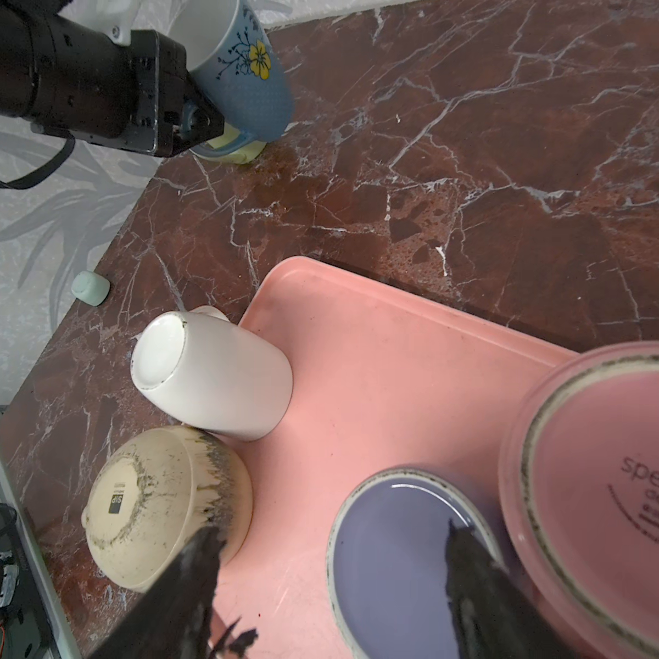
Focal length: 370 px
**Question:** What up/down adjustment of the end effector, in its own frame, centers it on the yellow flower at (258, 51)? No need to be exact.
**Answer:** 14 centimeters up

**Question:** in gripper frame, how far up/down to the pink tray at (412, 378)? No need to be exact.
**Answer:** 6 centimeters down

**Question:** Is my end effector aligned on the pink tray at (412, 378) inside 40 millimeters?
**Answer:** no

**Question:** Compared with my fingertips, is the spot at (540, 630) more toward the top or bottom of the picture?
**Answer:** bottom

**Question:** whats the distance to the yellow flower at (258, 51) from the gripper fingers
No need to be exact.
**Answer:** around 34 centimeters

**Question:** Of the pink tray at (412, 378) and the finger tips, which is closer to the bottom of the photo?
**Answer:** the finger tips

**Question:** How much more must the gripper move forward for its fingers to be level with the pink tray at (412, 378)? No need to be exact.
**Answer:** around 16 centimeters

